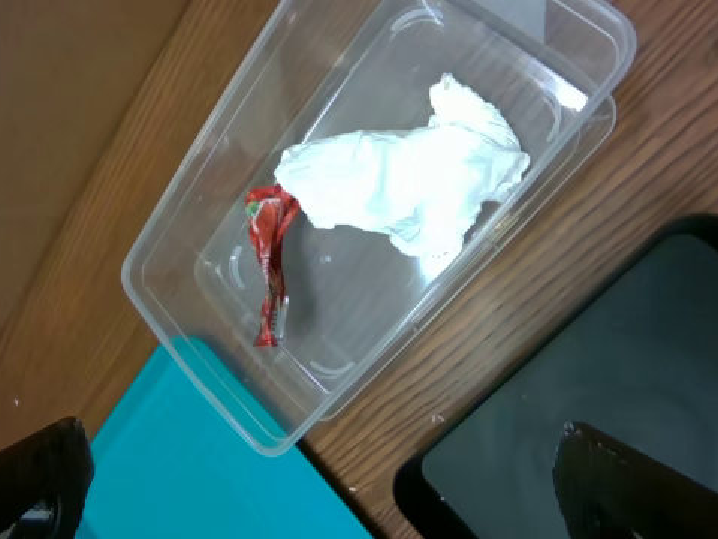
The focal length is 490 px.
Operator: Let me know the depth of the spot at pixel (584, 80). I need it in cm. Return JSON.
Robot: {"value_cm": 32.9}
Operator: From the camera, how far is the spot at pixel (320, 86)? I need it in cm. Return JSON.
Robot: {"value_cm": 39.4}
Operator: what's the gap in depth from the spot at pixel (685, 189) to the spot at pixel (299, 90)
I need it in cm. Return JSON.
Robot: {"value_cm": 7.2}
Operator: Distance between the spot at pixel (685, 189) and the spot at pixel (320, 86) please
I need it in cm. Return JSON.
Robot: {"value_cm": 26.6}
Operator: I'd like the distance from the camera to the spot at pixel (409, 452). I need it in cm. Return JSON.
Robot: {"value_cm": 38.8}
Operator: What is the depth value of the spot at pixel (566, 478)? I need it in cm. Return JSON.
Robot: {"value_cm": 9.5}
